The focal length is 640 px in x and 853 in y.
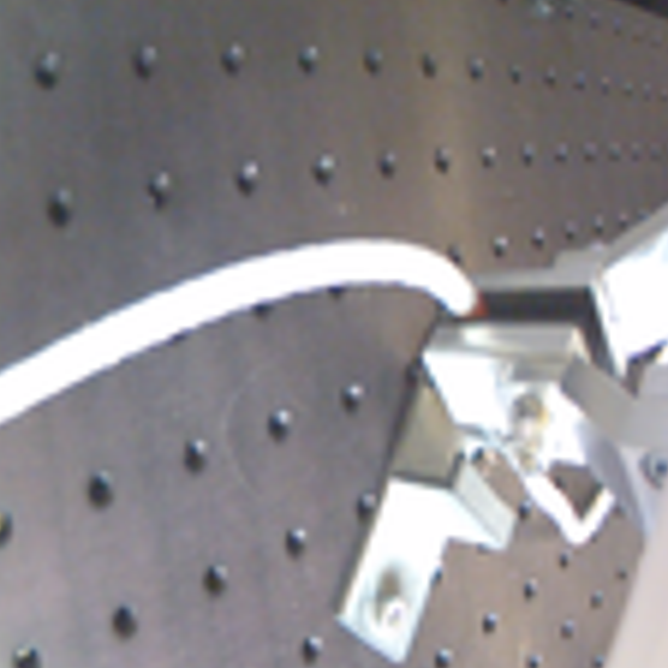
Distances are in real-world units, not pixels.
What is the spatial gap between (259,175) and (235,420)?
0.159 feet

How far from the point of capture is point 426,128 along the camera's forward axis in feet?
0.67

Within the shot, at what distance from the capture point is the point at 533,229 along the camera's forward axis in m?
0.24

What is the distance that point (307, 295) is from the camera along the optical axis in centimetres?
17.3

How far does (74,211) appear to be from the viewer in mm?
136

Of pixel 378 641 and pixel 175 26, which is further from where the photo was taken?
pixel 378 641

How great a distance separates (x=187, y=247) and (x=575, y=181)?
178 millimetres

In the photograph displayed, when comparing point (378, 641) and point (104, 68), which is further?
point (378, 641)

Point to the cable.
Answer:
[217, 301]

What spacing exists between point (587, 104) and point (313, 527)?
194 millimetres

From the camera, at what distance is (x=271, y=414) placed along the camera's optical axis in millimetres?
165

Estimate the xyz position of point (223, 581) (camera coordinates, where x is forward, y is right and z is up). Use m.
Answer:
(0.155, -0.028, -0.047)

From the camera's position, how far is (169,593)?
0.15m

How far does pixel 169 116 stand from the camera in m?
0.15

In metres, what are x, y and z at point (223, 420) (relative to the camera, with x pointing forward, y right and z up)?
(0.157, -0.028, -0.016)

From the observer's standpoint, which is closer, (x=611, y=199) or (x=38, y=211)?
(x=38, y=211)

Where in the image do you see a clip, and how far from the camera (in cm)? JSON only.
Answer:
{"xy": [438, 515], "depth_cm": 18.7}

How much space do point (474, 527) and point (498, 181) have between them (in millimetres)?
98

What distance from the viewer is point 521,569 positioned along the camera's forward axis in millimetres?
228
